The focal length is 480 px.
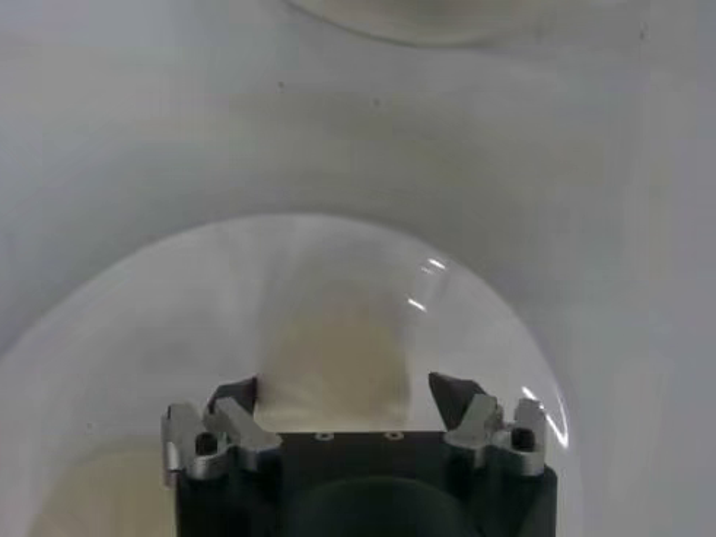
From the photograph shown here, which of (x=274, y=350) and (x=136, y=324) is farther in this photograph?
(x=274, y=350)

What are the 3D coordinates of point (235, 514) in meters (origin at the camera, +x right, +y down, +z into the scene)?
(-0.034, 0.068, 0.129)

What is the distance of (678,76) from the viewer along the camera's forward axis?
320 millimetres

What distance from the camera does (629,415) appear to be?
31.1cm

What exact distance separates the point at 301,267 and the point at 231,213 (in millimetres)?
46

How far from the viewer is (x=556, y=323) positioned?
0.294m

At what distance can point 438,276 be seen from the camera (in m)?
0.246

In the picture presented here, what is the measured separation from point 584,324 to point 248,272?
20.7cm

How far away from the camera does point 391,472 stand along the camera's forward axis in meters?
0.144

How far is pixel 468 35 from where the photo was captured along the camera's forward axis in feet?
0.909

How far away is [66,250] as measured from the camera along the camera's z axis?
21.5 cm

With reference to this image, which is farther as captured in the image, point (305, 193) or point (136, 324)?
point (305, 193)

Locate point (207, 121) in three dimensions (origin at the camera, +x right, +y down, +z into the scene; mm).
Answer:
(-75, -73, 234)

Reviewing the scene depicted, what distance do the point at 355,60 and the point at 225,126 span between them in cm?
7.8

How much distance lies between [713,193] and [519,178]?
0.145 metres

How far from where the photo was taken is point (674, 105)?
0.319m

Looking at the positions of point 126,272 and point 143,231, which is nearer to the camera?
point 126,272

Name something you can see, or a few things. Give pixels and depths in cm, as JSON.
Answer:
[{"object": "baozi", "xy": [336, 358], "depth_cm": 24.7}]
